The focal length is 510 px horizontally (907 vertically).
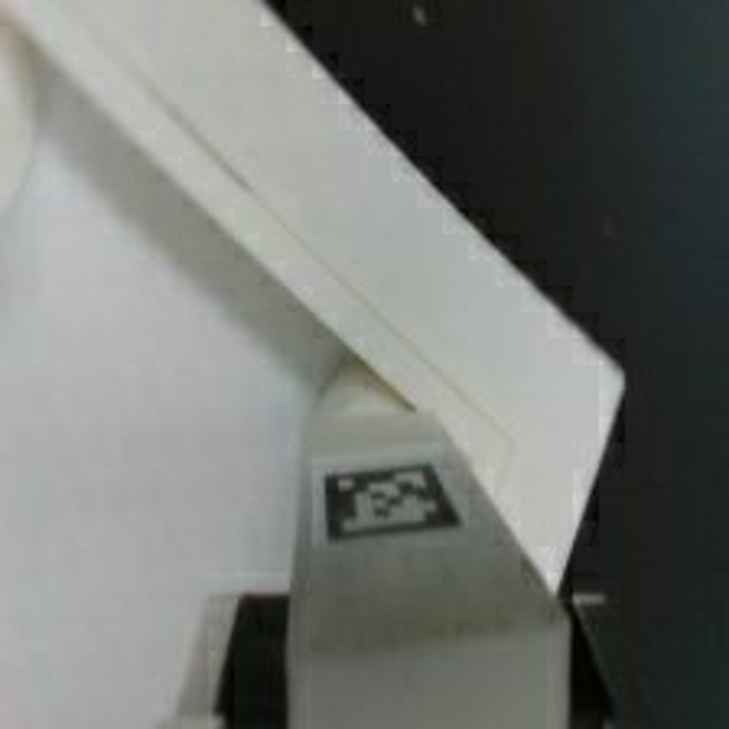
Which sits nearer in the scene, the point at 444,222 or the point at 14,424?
the point at 444,222

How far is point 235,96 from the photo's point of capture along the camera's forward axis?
10.9cm

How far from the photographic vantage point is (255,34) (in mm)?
108

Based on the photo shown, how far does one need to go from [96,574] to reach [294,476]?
0.057m

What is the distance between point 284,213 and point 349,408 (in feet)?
0.101

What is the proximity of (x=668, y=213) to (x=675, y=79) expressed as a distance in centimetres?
2.1

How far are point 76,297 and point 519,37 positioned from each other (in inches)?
4.91

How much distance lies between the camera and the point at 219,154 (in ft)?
0.362

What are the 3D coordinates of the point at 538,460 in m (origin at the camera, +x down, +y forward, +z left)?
(0.014, 0.122, -0.040)

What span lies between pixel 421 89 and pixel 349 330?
0.048 meters

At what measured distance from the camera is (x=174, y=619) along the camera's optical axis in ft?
0.480

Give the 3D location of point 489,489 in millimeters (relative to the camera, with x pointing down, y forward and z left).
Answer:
(17, 122, -28)

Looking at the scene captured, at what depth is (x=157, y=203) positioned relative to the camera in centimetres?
13.6

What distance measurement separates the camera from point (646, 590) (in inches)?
6.22

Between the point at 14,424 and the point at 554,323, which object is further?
the point at 14,424

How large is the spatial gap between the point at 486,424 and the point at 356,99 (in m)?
0.060

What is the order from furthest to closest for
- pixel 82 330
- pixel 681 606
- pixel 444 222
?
pixel 681 606, pixel 82 330, pixel 444 222

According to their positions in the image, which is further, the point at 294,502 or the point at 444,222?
the point at 294,502

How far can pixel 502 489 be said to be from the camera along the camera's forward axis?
0.400 ft

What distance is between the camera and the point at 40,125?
0.132 meters

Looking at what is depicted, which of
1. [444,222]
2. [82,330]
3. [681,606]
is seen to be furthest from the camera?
[681,606]

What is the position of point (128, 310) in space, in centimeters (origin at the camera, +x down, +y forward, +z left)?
(-0.7, 13.8, 6.4)

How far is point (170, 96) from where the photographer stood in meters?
0.109
